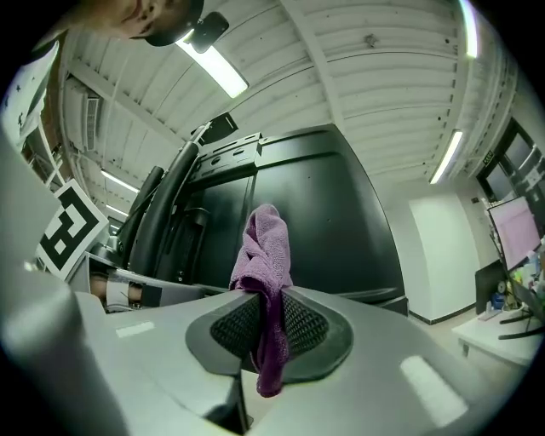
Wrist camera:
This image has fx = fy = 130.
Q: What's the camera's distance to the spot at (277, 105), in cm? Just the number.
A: 118.4
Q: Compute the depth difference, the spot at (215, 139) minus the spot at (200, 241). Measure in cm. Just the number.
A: 31.7
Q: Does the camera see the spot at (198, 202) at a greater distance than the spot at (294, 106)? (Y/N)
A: N.
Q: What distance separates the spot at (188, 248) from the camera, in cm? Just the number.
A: 28.7
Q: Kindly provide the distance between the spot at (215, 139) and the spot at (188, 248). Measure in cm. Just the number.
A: 61.8
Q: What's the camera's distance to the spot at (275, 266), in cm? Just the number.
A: 10.2
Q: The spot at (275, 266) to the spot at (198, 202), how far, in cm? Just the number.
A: 38.0
